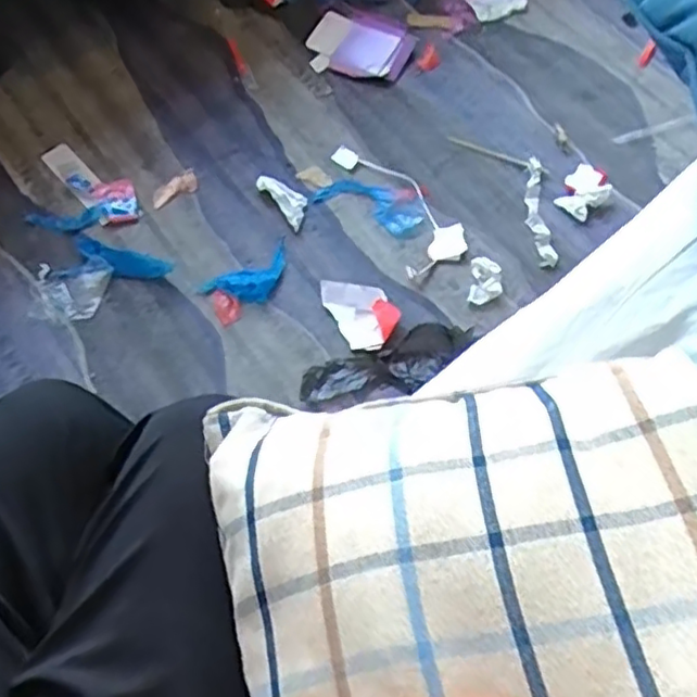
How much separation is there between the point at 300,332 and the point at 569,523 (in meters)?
0.755

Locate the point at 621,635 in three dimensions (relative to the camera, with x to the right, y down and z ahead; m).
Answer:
(0.108, 0.114, 0.282)

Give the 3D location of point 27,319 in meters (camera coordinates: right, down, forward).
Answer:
(-0.449, -0.040, 0.994)

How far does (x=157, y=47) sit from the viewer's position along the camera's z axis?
113.2 cm

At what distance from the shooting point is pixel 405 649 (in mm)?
300

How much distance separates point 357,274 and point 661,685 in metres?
0.845

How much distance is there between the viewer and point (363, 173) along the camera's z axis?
1.129 m

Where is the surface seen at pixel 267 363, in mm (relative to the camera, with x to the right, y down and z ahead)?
(-118, 21, 1038)

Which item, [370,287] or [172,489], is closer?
[172,489]

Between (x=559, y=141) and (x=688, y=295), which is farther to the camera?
(x=559, y=141)

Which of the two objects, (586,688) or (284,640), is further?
(284,640)

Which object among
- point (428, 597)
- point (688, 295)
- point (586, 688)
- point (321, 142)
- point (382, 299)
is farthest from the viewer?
point (321, 142)

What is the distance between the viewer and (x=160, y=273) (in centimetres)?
104.1

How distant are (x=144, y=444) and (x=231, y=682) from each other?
172 mm

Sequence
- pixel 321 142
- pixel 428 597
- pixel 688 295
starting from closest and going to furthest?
pixel 428 597 < pixel 688 295 < pixel 321 142

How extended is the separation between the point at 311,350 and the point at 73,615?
653 mm

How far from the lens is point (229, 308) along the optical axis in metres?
1.045

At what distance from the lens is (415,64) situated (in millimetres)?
1193

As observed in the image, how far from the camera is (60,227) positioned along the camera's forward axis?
41.48 inches

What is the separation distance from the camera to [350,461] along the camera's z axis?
363 millimetres

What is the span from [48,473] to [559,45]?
3.559 ft

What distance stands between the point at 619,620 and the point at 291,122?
3.361 ft

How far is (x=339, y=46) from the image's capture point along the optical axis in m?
1.189
